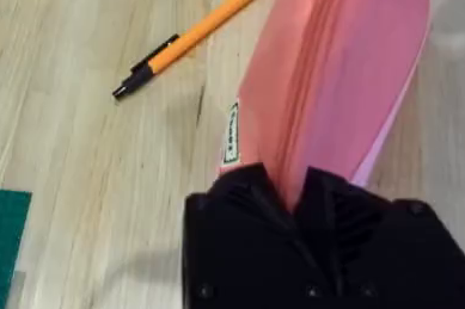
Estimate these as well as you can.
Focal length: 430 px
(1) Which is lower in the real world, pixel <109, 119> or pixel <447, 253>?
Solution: pixel <109, 119>
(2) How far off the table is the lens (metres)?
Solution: approx. 0.269m
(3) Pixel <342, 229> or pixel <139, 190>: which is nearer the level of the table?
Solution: pixel <139, 190>
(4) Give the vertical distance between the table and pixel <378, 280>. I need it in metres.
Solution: approx. 0.153m
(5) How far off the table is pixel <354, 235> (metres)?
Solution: approx. 0.137m
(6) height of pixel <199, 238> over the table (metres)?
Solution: approx. 0.153m
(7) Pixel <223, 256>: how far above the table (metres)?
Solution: approx. 0.157m
